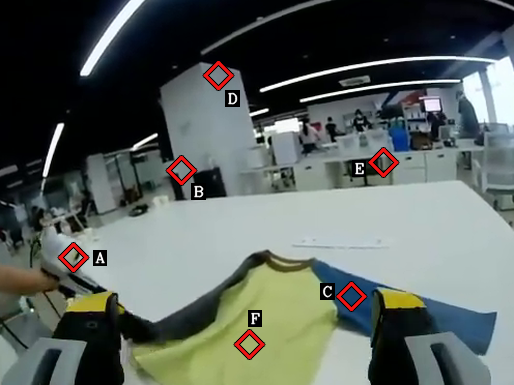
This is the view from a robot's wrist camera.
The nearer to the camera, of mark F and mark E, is mark F.
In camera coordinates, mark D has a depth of 315.6 centimeters.
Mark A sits 26.1 centimeters from the camera.
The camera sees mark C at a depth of 35.9 centimeters.
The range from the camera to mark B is 354.1 centimeters.
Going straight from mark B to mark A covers 345.2 centimeters.
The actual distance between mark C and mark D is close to 357.1 centimeters.
